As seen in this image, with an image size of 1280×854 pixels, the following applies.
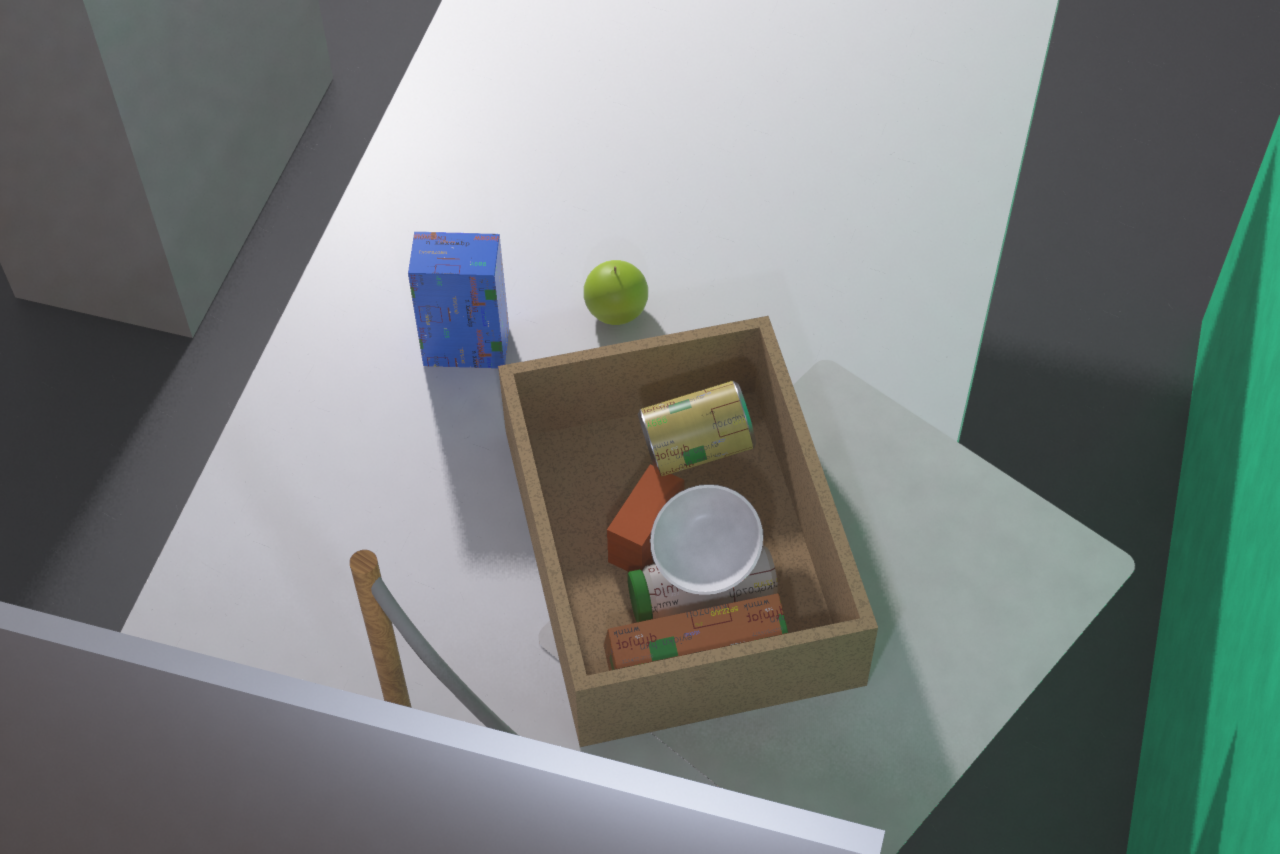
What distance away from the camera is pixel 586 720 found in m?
1.830

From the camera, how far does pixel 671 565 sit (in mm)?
1911

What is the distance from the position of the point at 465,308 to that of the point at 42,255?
129.3cm

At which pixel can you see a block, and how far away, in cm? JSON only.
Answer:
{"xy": [640, 520], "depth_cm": 195.0}

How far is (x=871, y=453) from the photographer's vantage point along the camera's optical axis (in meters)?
2.080

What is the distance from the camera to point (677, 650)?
1838 millimetres

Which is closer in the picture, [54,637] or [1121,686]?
[54,637]

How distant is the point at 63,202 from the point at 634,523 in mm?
1417

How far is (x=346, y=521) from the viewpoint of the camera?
6.678 feet

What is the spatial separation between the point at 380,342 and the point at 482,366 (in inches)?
5.01

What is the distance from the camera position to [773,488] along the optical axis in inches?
80.72

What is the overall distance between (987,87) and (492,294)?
77.1cm

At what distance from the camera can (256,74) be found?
3.168 meters

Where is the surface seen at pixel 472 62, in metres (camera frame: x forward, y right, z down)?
(2.451, -0.219, -0.477)

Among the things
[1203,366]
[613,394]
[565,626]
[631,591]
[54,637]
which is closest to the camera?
[54,637]

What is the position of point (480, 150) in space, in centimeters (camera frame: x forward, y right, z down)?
(235.8, -20.1, -34.8)

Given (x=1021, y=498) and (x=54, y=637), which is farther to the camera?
(x=1021, y=498)

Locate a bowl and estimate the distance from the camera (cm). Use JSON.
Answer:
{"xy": [706, 539], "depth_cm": 192.4}

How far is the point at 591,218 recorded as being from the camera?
229.0 centimetres
